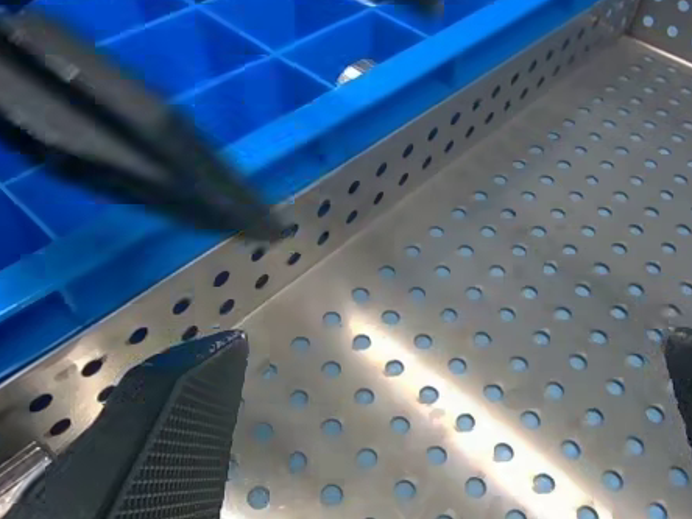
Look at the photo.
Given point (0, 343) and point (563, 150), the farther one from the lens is point (563, 150).
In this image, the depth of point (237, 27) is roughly 0.321 meters.
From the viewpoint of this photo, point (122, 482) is 0.062 meters away.
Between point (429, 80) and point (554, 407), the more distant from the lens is point (429, 80).
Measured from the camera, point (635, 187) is 0.288 meters away.
